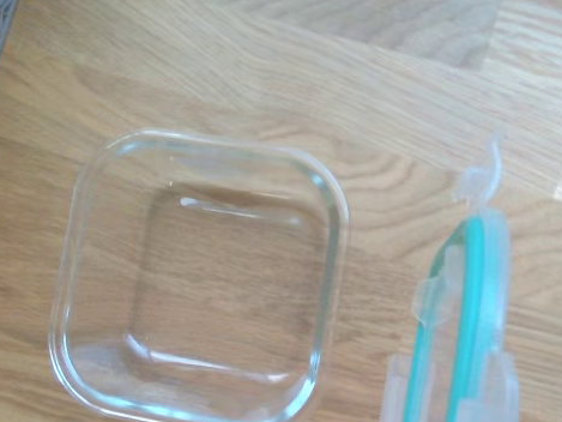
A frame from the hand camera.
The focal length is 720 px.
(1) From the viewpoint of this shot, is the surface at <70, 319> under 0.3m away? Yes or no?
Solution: No.
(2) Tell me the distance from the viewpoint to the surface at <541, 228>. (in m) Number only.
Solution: 0.347
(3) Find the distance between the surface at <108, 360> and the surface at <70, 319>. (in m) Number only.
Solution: 0.031
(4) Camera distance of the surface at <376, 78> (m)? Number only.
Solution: 0.369
